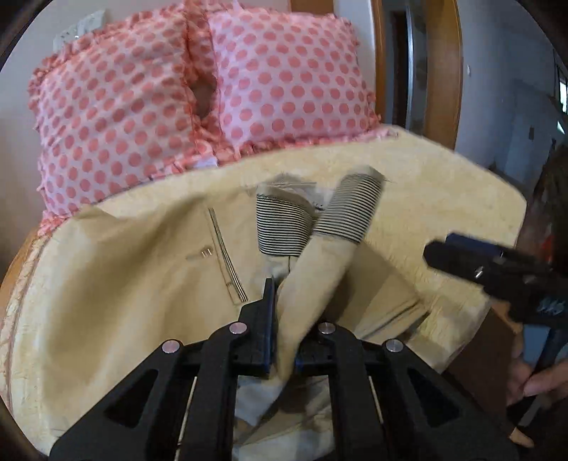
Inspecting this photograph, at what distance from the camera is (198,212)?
183 millimetres

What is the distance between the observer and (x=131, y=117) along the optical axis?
281mm

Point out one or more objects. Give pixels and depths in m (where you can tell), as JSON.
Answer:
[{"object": "striped cuff", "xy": [355, 209], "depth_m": 0.087}, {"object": "cream bedspread", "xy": [444, 199]}]

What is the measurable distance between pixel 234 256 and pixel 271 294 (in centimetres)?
6.6

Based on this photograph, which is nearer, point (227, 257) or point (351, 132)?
point (227, 257)

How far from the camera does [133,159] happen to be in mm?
303

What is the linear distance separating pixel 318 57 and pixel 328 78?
0.054 meters

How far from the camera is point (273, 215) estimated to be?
4.47 inches

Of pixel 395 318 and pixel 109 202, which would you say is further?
pixel 109 202

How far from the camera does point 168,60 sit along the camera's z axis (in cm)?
28.1

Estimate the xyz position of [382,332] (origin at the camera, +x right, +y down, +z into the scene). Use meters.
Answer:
(0.049, 0.050, 0.091)

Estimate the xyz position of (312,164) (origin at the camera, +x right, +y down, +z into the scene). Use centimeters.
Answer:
(4.8, -10.7, 34.1)

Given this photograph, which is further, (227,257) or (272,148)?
(272,148)

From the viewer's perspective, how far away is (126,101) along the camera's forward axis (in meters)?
0.267

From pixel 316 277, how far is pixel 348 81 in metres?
0.476

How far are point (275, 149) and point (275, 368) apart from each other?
40.0 cm

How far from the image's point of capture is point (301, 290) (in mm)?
85

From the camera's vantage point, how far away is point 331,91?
378mm
